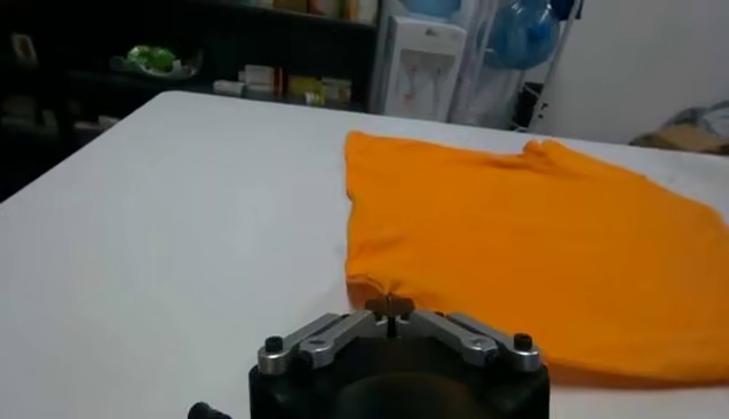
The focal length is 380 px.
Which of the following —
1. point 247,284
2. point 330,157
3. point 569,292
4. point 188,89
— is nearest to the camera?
point 247,284

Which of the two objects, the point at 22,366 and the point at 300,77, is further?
the point at 300,77

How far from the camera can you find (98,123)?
1850 mm

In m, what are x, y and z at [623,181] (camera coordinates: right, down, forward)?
(0.417, -0.045, 0.597)

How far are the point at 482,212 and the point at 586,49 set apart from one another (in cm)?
196.1

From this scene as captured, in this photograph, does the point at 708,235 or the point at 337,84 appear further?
the point at 337,84

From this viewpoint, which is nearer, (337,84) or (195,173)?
(195,173)

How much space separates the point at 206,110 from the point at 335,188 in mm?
311

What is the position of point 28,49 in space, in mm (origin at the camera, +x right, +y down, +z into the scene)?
(-1523, -721, 1713)

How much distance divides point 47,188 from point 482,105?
202.0cm

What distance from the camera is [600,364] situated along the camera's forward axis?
28.3 cm

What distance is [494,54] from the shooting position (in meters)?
1.618

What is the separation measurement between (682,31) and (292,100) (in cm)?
200.6

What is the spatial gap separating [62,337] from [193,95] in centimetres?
52.5

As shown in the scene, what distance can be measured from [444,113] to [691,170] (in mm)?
1107

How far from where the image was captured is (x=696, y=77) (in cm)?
201.7

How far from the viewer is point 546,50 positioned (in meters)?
1.517

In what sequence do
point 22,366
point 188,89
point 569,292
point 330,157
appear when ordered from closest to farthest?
point 22,366 → point 569,292 → point 330,157 → point 188,89

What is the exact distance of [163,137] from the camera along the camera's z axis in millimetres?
522

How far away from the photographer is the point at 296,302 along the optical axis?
0.998 feet

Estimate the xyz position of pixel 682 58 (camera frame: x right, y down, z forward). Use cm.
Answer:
(168.9, -79.7, 196.5)

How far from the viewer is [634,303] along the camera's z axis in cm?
35.2

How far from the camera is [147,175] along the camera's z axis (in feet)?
1.432
